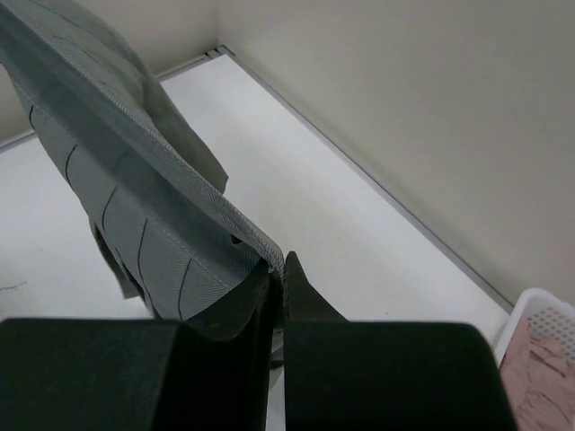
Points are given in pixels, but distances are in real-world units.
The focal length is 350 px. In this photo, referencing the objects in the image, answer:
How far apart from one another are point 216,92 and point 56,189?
1.287 ft

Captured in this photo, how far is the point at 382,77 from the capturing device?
0.61m

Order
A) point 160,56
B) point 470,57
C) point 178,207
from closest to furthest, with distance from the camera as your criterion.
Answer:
1. point 178,207
2. point 470,57
3. point 160,56

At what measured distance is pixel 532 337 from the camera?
586mm

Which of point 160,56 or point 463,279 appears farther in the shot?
point 160,56

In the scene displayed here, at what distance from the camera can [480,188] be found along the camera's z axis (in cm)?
58.8

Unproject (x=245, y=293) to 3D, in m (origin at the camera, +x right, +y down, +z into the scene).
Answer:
(-0.014, 0.022, 0.096)

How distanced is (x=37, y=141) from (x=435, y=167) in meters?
0.77

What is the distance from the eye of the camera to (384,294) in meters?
0.65

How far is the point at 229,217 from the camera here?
0.424 feet

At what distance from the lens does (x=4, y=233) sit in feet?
1.97

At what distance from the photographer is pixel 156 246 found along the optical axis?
0.17m

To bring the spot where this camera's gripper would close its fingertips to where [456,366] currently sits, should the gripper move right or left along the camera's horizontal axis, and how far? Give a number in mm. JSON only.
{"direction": "right", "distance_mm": 20}

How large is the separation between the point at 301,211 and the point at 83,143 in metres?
0.55

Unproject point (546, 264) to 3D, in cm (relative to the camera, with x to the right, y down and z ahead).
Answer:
(41.3, 8.4, 57.3)

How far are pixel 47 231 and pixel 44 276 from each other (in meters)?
0.08

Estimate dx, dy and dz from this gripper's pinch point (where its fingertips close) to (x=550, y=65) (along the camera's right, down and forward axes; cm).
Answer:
(31.1, -19.5, 26.8)

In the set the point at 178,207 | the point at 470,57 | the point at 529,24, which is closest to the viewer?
the point at 178,207

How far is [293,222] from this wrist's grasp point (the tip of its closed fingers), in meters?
0.54

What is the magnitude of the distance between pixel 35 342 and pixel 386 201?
2.442 ft

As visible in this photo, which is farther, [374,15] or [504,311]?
[504,311]

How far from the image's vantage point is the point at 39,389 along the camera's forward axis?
30 mm

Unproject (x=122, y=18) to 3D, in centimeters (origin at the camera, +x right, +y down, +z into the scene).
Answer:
(-35.5, -40.0, 71.6)

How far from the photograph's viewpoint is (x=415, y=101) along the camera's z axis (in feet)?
1.92

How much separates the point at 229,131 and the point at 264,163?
0.11 meters

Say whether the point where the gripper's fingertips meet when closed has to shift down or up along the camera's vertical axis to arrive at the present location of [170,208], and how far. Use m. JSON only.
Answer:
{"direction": "up", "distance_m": 0.021}

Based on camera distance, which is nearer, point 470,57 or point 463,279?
point 470,57
